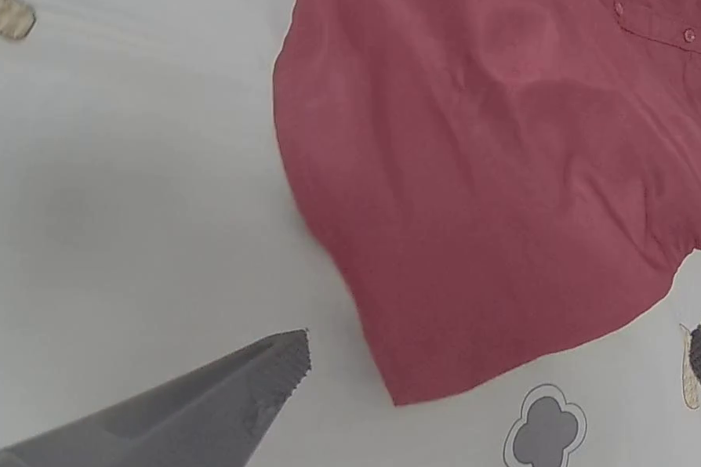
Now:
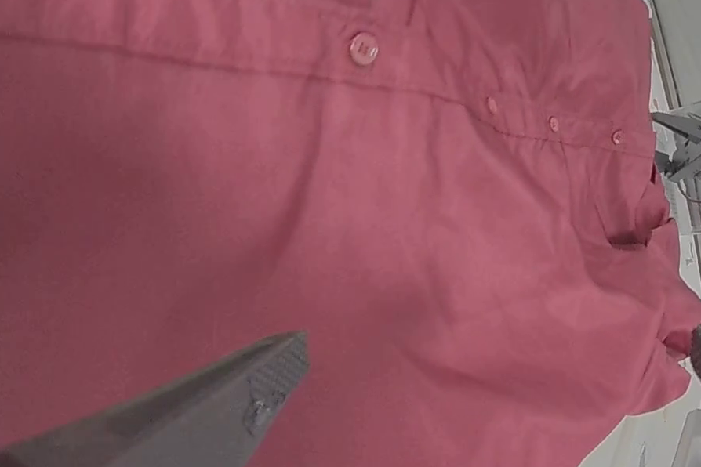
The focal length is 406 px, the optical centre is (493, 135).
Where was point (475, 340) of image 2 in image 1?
[658, 233]
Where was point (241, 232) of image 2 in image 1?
[536, 129]
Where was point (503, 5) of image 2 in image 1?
[656, 12]
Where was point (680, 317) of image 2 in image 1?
out of view
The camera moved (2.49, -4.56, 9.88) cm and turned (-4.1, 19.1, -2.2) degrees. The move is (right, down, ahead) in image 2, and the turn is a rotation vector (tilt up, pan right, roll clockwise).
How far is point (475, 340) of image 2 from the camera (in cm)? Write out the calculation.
Same point in image 1: (658, 233)
Lens distortion: too large to triangulate
Depth ≈ 17.1 cm
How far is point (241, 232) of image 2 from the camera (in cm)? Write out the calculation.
Same point in image 1: (536, 129)
Lens distortion: too large to triangulate
Depth ≈ 10.2 cm
